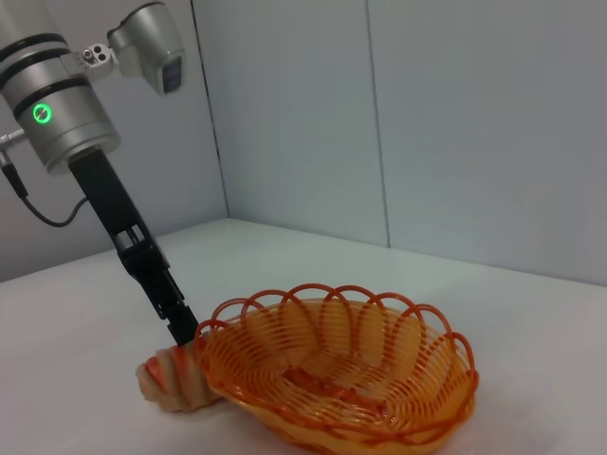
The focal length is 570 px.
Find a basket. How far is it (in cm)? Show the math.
Location: (344, 376)
Endpoints: (201, 363), (478, 377)
Size in pixels = sqrt((478 - 201)^2 + (377 - 363)^2) = 277 px
Actual size: about 17.4 cm
Depth = focal length * actual size / size in pixels = 570 * 17.4 / 277 = 35.8 cm
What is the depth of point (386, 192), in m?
0.688
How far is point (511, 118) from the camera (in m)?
0.529
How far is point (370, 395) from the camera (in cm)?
36.7
